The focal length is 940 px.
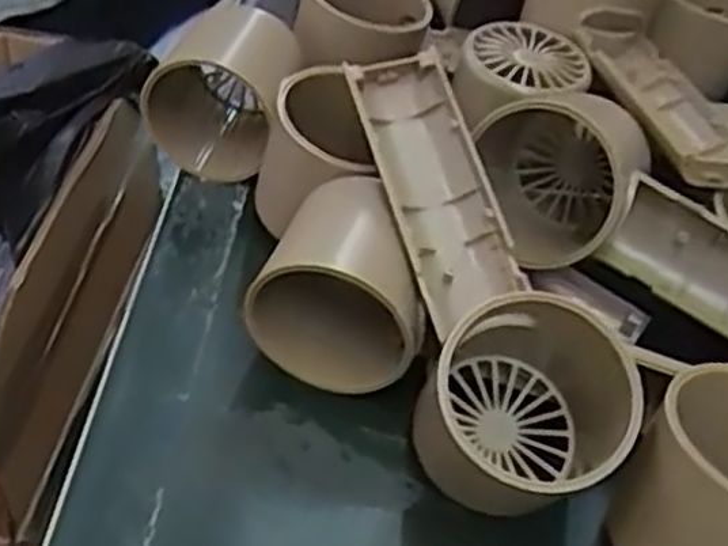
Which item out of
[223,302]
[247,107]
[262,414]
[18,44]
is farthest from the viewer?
[18,44]

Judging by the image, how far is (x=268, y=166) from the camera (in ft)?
1.23

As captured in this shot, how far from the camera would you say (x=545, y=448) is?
1.013 feet

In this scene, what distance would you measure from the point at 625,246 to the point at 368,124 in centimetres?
10.2

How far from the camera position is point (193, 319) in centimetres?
34.6

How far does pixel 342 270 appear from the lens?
0.946 feet

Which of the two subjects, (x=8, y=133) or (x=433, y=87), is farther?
(x=8, y=133)

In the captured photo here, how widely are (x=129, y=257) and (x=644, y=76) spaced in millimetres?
478

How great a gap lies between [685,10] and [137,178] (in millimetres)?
481

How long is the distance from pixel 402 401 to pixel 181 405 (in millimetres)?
77

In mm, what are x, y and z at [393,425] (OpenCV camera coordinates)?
(10, 52, 321)

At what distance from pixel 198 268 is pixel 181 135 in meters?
0.07

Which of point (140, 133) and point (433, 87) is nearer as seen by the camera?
point (433, 87)

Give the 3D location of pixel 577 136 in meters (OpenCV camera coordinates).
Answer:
(0.085, -0.054, 0.374)

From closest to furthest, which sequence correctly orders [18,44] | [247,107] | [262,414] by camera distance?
[262,414] < [247,107] < [18,44]

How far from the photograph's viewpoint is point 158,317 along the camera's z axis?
0.34 metres

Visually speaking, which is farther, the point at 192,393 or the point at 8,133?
the point at 8,133

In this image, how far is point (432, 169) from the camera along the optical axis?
0.32 m

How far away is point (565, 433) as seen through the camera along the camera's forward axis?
31.0 centimetres

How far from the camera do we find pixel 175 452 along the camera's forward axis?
11.86 inches

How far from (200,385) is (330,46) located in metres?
0.17

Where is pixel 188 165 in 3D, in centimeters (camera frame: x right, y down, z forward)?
(-7.4, -4.5, 39.2)

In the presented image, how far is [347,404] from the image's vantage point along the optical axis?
0.32 m
